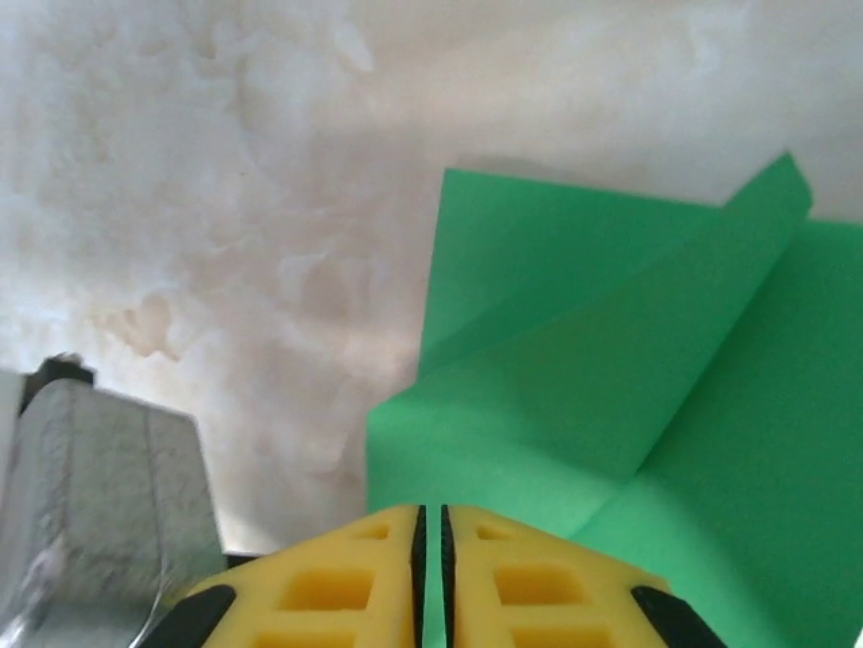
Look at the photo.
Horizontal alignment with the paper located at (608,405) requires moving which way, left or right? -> Right.
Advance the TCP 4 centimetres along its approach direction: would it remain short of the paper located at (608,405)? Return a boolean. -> False
